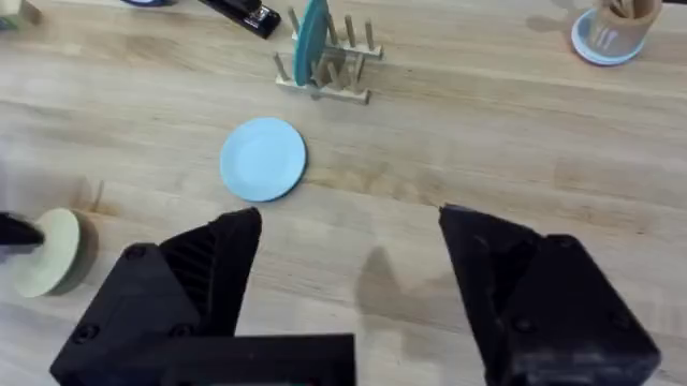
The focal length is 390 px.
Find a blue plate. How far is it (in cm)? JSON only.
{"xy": [263, 149], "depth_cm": 51.6}
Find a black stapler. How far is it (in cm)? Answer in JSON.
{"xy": [256, 16], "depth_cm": 55.4}
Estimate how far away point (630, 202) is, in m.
0.44
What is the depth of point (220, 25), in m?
0.58
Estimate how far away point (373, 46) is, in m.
0.52
